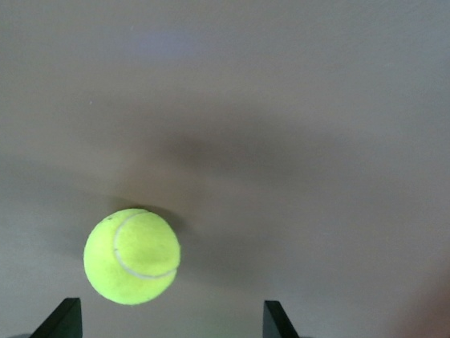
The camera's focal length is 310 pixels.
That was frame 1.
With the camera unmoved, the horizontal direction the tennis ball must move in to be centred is right.
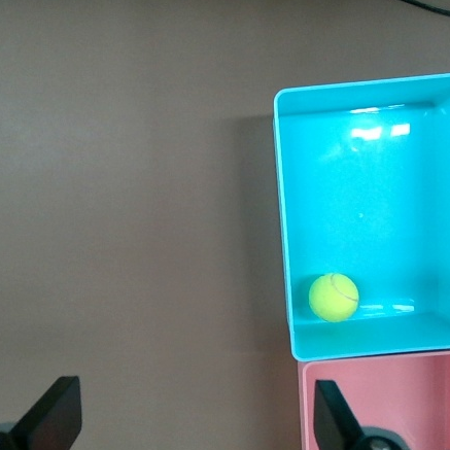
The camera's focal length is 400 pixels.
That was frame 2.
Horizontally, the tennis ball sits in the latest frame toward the right.
